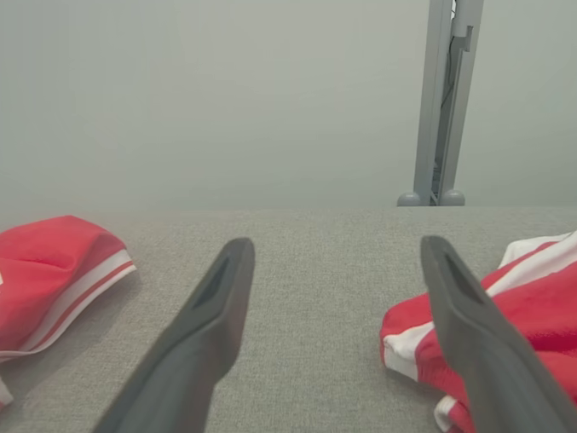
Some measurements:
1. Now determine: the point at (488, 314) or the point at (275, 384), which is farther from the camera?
The point at (275, 384)
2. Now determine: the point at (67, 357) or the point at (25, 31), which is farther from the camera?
The point at (25, 31)
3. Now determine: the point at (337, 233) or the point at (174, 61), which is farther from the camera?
The point at (174, 61)
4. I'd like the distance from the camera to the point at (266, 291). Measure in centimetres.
30.6 centimeters
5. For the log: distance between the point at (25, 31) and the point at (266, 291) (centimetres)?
60.0 centimeters
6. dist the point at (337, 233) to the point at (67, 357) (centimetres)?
22.0 centimeters
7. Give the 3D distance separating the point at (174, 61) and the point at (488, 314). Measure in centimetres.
65.3 centimeters
